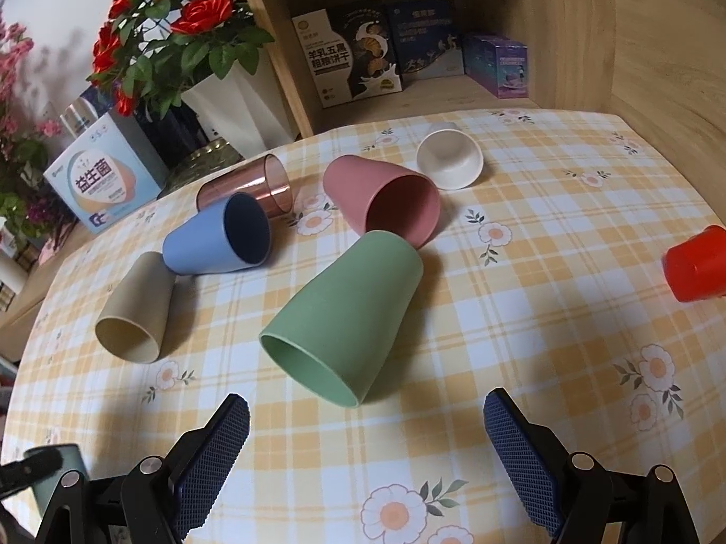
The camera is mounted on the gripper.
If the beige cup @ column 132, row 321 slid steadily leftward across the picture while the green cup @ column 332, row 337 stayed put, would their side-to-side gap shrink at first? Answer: No
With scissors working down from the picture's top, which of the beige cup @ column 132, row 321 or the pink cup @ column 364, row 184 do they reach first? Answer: The pink cup
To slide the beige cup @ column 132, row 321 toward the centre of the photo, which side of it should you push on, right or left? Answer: Left
